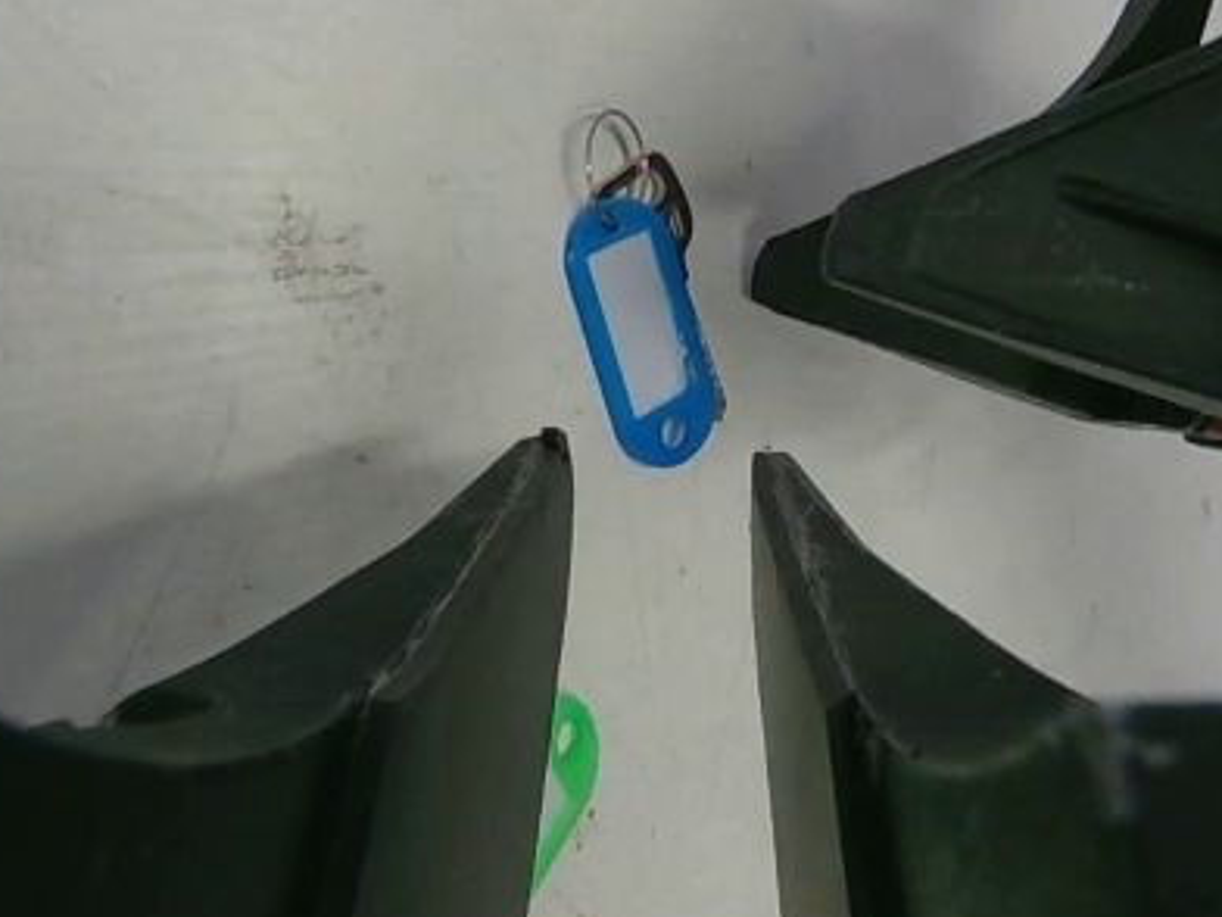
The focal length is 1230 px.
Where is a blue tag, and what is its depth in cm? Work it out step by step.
Location: (621, 254)
Opposite edges: (603, 200), (682, 460)
Size in pixels = √((682 − 603)² + (460 − 200)²) = 272 px
Real size ≈ 4.9 cm
Depth = focal length × real size ÷ size in pixels = 1230 × 4.9 ÷ 272 = 22.2 cm
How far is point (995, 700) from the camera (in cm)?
7.4
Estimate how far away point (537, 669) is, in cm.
12.2
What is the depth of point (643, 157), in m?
0.223
